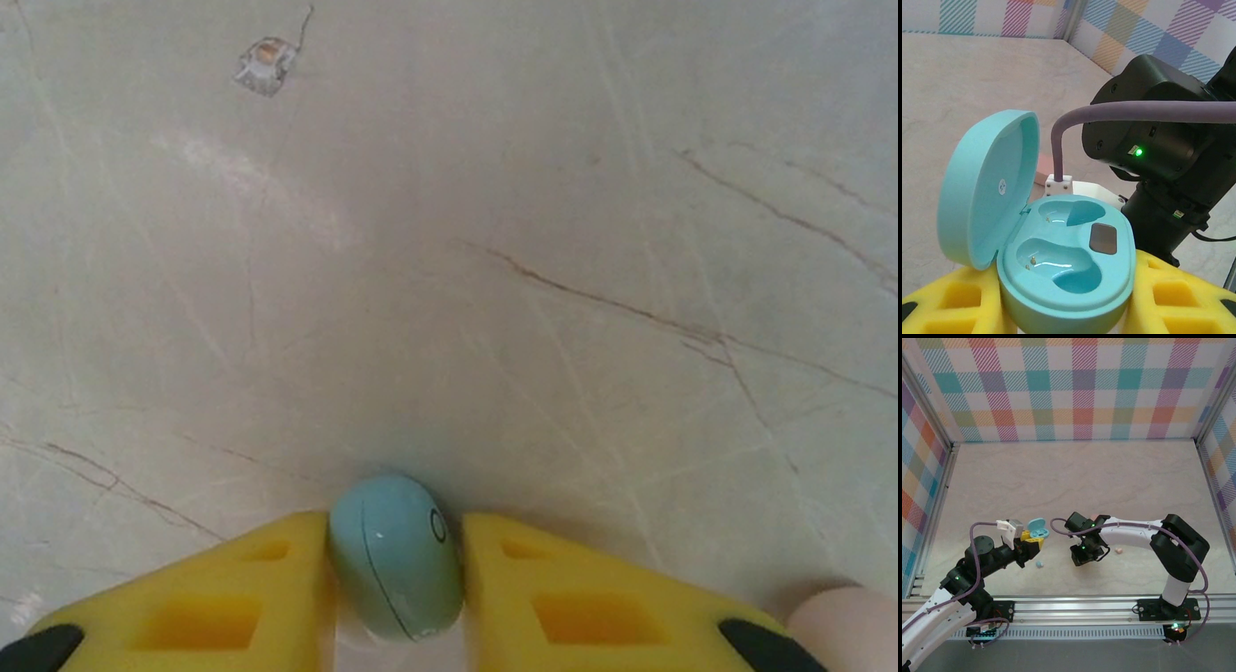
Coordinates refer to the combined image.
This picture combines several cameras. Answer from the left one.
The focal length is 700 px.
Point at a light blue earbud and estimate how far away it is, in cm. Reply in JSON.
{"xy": [394, 555], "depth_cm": 8.3}
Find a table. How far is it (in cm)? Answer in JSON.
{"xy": [537, 126], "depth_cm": 7.1}
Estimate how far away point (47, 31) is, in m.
0.081
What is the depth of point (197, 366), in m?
0.094
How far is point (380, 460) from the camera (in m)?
0.092
